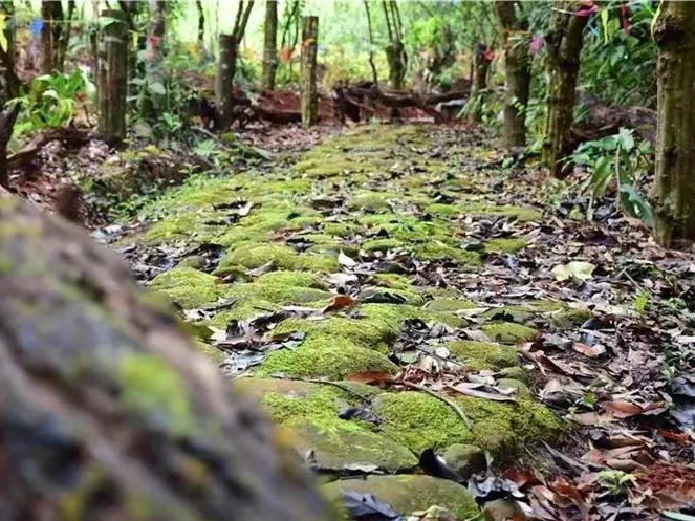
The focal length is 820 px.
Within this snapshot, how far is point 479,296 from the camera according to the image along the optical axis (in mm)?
3172

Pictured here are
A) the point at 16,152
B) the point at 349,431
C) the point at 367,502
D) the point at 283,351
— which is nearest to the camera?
the point at 367,502

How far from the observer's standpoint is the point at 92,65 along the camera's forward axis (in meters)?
8.74

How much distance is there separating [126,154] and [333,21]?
1491 centimetres

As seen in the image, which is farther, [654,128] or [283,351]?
[654,128]

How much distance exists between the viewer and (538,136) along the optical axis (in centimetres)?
686

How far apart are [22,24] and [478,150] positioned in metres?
5.70

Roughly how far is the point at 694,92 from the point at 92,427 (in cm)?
409

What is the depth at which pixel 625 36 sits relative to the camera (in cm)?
619

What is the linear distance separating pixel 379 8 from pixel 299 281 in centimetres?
1873

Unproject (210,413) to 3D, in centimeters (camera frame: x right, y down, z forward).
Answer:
(-8, 9, 47)

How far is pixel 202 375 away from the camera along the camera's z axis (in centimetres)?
49

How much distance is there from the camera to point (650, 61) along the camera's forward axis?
6429 mm

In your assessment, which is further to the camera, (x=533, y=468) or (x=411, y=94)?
(x=411, y=94)

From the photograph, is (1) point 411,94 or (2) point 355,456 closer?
(2) point 355,456

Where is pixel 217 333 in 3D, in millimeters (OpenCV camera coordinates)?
(-378, 213, 2362)

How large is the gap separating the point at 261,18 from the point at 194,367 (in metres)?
21.2

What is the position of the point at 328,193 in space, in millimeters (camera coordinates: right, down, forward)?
(-128, -453, 5514)

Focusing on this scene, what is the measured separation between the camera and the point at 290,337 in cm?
231

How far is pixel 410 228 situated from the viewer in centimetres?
422

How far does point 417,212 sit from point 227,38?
16.9 ft

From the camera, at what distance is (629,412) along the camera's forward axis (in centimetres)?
229

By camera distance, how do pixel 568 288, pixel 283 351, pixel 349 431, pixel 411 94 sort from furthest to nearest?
pixel 411 94 → pixel 568 288 → pixel 283 351 → pixel 349 431
